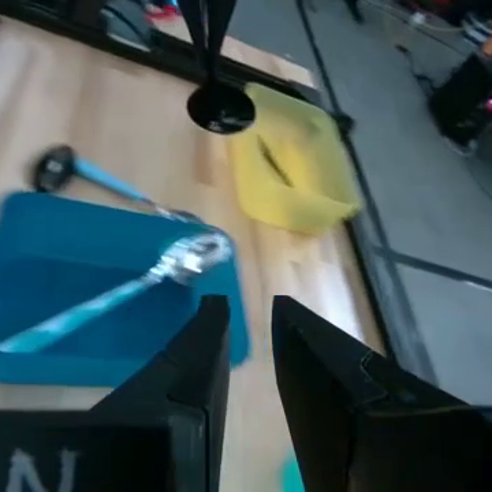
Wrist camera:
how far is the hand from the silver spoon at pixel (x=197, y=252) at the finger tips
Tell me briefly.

approx 255 millimeters

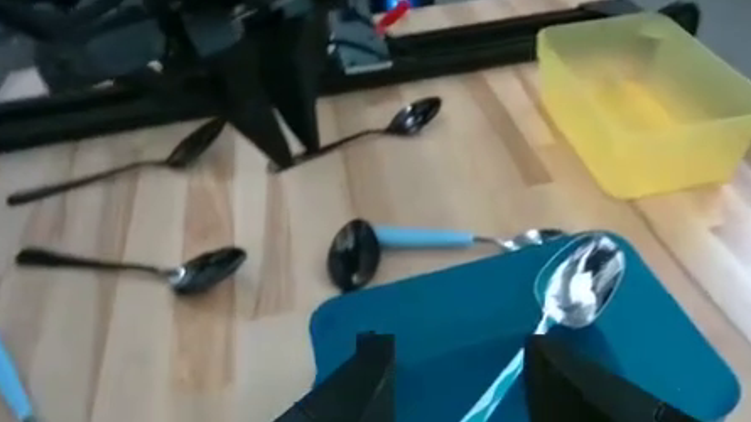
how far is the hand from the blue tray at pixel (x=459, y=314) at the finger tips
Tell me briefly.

approx 220 millimeters

